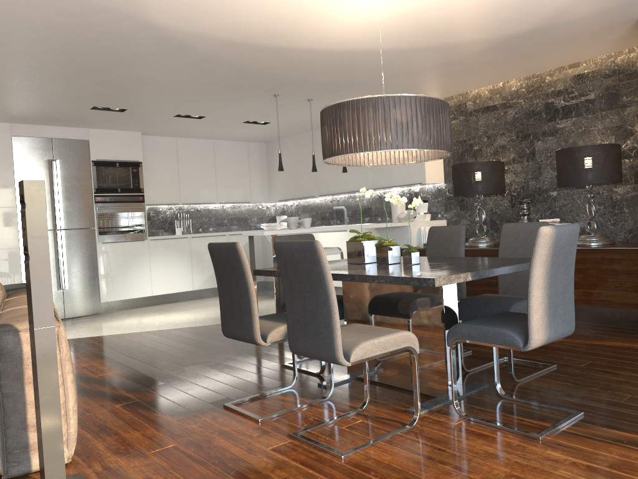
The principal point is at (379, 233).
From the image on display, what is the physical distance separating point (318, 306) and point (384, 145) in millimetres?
1025

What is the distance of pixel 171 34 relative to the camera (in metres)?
4.07

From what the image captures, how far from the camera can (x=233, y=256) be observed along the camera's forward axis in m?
2.93

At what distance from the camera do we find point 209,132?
8177 mm

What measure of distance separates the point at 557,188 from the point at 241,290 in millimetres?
4060

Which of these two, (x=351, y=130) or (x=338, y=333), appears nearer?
(x=338, y=333)

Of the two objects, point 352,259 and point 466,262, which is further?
point 352,259

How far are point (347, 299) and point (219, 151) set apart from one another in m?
6.04

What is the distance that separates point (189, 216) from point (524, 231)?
20.8ft

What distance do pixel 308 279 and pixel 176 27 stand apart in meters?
2.51

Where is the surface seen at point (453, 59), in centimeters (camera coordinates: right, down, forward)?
(69, -163, 513)

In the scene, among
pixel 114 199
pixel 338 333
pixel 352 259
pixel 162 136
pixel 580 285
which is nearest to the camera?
pixel 338 333

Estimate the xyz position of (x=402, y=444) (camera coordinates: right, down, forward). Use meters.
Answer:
(0.11, 0.97, 2.52)

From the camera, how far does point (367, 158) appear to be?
11.1 ft

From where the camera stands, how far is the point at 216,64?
16.0ft

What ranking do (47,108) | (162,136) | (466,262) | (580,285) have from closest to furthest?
(466,262) → (580,285) → (47,108) → (162,136)

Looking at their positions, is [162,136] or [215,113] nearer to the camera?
[215,113]

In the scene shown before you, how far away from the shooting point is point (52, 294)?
2.18 metres

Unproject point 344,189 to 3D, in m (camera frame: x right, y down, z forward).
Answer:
(-0.50, -0.65, 8.00)

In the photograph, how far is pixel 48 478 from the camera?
2.15 m

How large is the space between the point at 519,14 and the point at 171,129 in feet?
17.8

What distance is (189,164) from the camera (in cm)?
856

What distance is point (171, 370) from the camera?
163 inches
